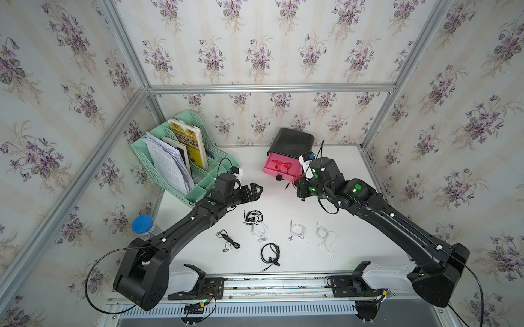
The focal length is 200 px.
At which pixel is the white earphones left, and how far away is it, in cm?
(259, 230), 89.7 cm
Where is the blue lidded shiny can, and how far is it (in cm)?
(140, 224), 71.0 cm
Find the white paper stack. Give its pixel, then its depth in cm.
(167, 159), 84.8 cm
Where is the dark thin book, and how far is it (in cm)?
(181, 148), 93.1 cm
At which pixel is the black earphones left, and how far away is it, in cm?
(223, 233), 87.9 cm
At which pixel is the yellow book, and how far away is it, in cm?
(190, 135), 93.3 cm
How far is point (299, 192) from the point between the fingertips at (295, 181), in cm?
11.2
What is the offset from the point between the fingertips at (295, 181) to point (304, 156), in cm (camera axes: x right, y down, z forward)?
1.5, -9.2, -10.0
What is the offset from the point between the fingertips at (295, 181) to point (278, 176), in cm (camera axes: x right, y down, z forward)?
-5.0, -1.0, 16.6
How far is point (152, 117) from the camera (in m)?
1.047
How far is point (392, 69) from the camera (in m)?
0.921
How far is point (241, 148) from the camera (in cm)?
124.6
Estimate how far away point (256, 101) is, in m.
1.050
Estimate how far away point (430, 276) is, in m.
0.403
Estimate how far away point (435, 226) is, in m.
0.783
